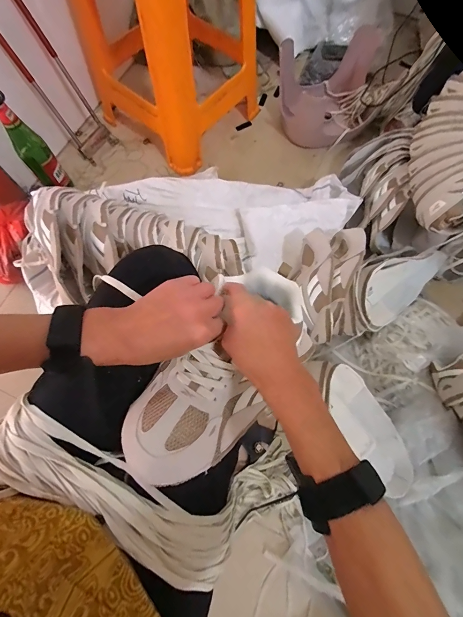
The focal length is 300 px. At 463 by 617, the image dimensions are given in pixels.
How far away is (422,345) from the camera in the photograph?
0.660 m

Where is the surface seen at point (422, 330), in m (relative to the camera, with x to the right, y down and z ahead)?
(0.434, 0.049, 0.674)

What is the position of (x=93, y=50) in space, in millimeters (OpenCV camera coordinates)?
(-387, -724, 835)

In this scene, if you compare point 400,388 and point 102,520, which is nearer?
point 102,520

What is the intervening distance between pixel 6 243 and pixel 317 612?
102.4 centimetres

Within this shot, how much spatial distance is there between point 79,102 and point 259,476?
1252mm

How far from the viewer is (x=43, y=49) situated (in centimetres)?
81.1

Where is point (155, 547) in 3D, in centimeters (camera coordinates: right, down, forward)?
(-7.5, 23.6, 29.5)

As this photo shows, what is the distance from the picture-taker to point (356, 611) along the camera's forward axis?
181mm

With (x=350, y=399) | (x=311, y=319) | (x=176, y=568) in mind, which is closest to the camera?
(x=176, y=568)

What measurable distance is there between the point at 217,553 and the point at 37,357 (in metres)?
0.279

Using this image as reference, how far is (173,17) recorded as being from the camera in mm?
599

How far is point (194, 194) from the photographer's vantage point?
0.697 metres

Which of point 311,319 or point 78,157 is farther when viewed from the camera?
point 78,157

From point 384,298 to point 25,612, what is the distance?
0.794m

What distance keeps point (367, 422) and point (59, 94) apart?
1.293 m

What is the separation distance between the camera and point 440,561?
0.508 m

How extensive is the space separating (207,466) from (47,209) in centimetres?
52.4

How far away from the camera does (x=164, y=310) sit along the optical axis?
26.1 cm

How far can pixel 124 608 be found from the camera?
261 millimetres

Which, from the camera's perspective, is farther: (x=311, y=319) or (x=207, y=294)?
(x=311, y=319)

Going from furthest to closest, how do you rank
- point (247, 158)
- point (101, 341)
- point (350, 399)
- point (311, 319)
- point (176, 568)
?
1. point (247, 158)
2. point (350, 399)
3. point (311, 319)
4. point (176, 568)
5. point (101, 341)

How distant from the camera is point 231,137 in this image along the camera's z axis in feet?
3.219
